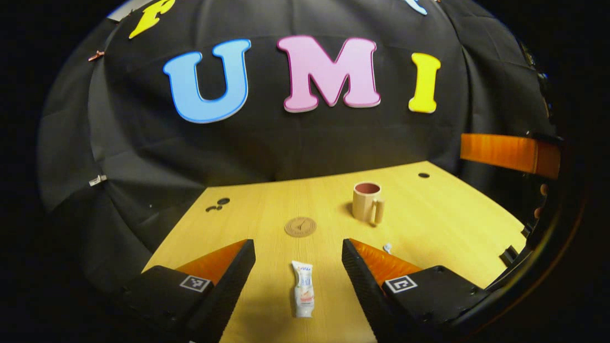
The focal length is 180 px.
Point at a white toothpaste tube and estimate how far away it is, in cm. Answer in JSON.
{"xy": [303, 289], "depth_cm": 24.7}
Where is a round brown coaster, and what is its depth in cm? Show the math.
Pixel: (301, 227)
Opposite edges: (284, 230), (316, 224)
Size in pixels = √((316 - 284)² + (230 - 224)²) = 33 px
Physical size ≈ 8.8 cm
Distance from the camera = focal length · physical size / size in pixels = 180 · 8.8 / 33 = 48.0 cm
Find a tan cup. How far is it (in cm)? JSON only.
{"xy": [367, 201], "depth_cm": 42.4}
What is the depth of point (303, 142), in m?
0.643
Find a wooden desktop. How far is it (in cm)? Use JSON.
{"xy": [445, 226], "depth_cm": 33.7}
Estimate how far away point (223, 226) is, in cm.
46.5
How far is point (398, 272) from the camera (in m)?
0.077
